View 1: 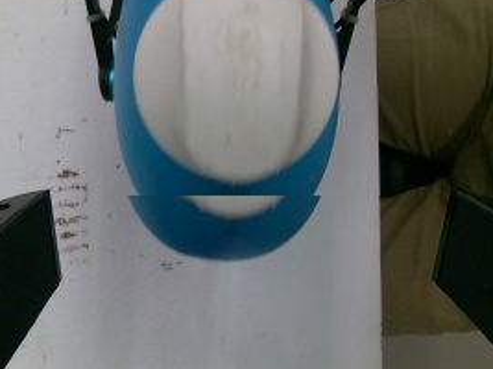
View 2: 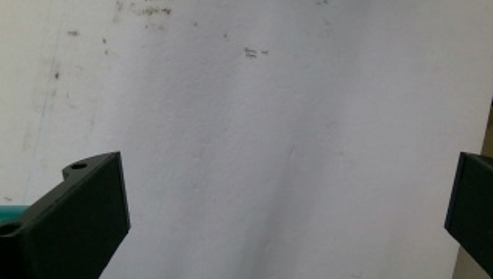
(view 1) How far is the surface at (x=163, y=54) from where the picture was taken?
Approximately 9.8 centimeters.
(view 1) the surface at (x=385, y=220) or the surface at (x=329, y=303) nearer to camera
The surface at (x=329, y=303).
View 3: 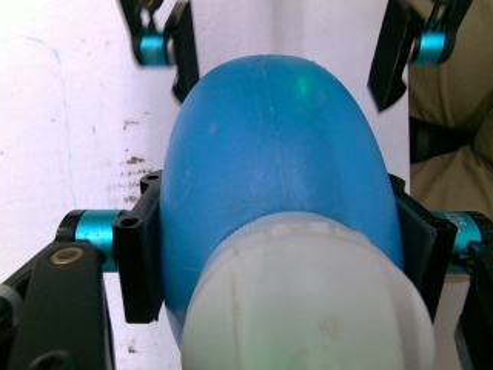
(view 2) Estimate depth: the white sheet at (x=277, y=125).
Approximately 22.8 centimeters.
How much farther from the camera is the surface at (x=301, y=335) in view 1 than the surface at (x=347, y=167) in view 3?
22.2 centimeters.
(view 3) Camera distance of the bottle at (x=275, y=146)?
Approximately 8.2 centimeters.
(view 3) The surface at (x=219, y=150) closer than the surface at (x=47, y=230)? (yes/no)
Yes.
